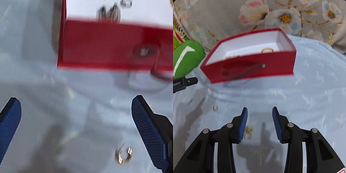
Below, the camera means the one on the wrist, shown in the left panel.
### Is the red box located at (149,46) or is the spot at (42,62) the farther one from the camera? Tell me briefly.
The spot at (42,62), I'd say.

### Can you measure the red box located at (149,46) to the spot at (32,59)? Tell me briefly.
~147 millimeters

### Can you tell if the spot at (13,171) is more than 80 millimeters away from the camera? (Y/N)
Y

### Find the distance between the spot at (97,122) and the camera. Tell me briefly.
Around 208 millimeters.

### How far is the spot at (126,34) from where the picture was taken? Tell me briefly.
Roughly 176 millimeters.

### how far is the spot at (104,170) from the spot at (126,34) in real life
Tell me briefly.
Looks like 146 millimeters.

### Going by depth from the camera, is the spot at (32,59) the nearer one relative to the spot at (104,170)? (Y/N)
N

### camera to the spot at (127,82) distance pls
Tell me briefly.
The camera is 240 millimeters from the spot at (127,82).

